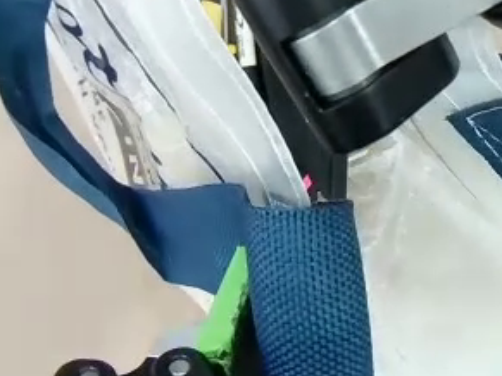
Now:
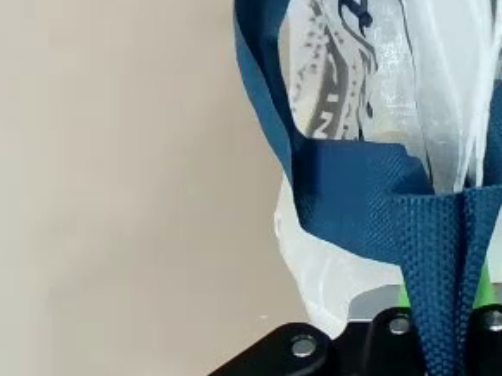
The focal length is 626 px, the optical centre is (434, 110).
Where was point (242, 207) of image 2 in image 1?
[32, 307]
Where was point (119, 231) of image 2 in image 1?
out of view
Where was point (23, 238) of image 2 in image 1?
out of view
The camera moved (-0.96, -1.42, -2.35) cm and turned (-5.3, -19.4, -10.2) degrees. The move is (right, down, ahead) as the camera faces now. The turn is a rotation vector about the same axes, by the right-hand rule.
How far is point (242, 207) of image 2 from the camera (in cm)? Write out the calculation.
In image 1: (32, 307)
Lens distortion: too large to triangulate
Depth by eye ≈ 42.3 cm
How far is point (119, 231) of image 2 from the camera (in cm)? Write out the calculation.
In image 1: out of view, so can't triangulate
Depth by eye ≈ 41.8 cm
